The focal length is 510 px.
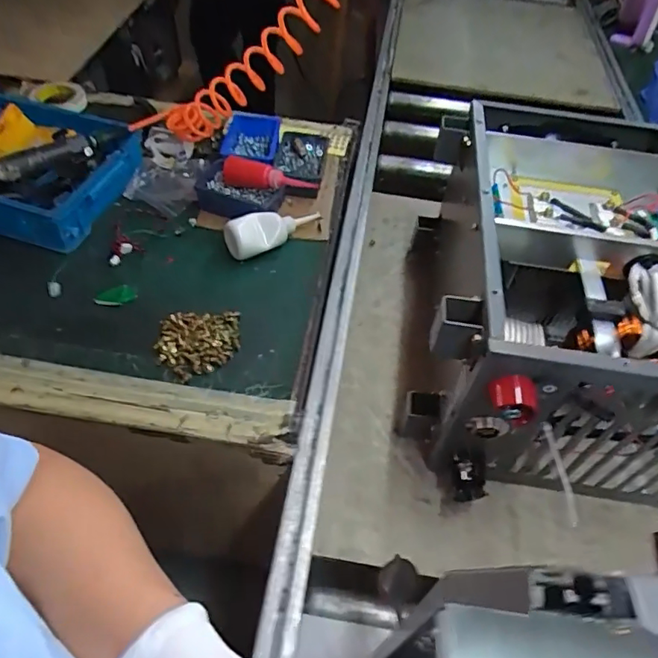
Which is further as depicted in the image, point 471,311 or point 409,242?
point 409,242

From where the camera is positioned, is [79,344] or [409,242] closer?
[79,344]

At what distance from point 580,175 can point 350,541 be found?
0.620 metres

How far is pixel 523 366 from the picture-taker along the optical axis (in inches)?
18.75

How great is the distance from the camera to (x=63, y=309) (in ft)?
2.612

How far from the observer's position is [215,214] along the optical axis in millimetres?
932

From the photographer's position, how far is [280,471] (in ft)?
2.287

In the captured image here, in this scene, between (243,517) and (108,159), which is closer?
(243,517)

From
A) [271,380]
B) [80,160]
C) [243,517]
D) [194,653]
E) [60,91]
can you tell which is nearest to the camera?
[194,653]

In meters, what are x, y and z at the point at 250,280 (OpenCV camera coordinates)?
(-0.127, -0.078, 0.828)

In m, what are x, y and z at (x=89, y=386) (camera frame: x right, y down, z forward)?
(-0.326, 0.079, 0.698)

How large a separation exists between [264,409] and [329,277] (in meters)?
0.286

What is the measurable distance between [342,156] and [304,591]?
0.854m

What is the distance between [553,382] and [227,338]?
1.490ft

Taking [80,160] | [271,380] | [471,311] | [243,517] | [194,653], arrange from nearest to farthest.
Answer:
1. [194,653]
2. [471,311]
3. [271,380]
4. [243,517]
5. [80,160]

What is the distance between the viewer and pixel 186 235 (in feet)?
2.922

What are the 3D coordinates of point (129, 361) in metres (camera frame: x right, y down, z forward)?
(-0.283, 0.046, 0.729)

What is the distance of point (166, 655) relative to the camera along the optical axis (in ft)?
0.817

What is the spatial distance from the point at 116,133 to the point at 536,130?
2.473 feet

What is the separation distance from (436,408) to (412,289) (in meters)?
0.275

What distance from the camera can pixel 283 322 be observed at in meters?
0.791

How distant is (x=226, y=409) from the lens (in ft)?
2.244

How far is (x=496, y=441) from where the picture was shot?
61.4cm
